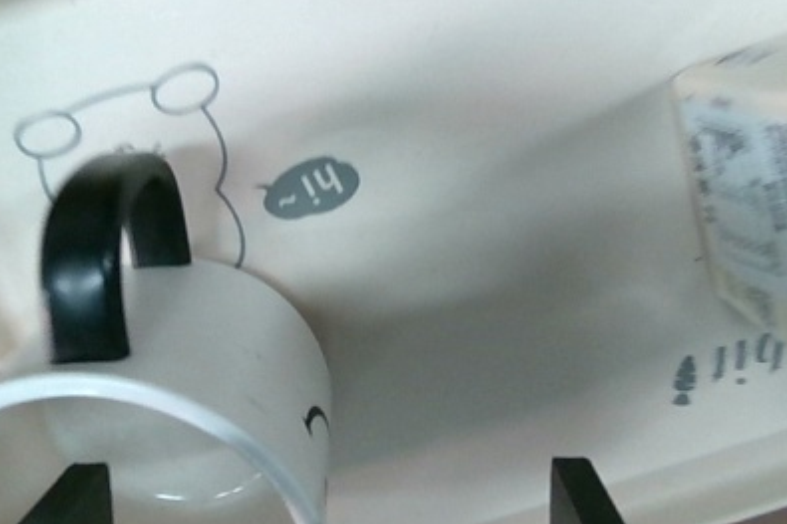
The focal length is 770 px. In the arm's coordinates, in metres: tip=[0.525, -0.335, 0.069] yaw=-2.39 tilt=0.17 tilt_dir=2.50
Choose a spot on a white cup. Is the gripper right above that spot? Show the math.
White cup: pixel (188, 389)
Going straight down, the gripper lands at: (334, 480)
Gap right in the picture ≈ -0.026 m
Gap up in the picture ≈ 0.029 m
Picture right, in the arm's axes = (cos(yaw), sin(yaw)) = (cos(-2.39), sin(-2.39)) = (-0.731, -0.683)
Picture up, in the arm's axes = (-sin(yaw), cos(yaw)) = (0.683, -0.731)
Move = gap right × picture right + gap up × picture up = -0.026 × (-0.731, -0.683) + 0.029 × (0.683, -0.731) = (0.039, -0.003) m
Goal = tip + move = (0.525, -0.335) + (0.039, -0.003) = (0.564, -0.338) m
Length of the move = √(0.039² + (-0.003)²) = 0.039 m
Lined up (within 0.02 m)? 0.039 ≥ 0.02, so no
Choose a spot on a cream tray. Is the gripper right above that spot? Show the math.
Cream tray: pixel (536, 0)
Going straight down, the gripper lands at: (334, 480)
Gap right in the picture ≈ 0.057 m
Gap up in the picture ≈ 0.097 m
Picture right, in the arm's axes = (cos(yaw), sin(yaw)) = (cos(-2.39), sin(-2.39)) = (-0.731, -0.683)
Picture up, in the arm's axes = (-sin(yaw), cos(yaw)) = (0.683, -0.731)
Move = gap right × picture right + gap up × picture up = 0.057 × (-0.731, -0.683) + 0.097 × (0.683, -0.731) = (0.025, -0.110) m
Goal = tip + move = (0.525, -0.335) + (0.025, -0.110) = (0.550, -0.445) m
Length of the move = √(0.025² + (-0.110)²) = 0.113 m
Lined up (within 0.02 m)? 0.113 ≥ 0.02, so no
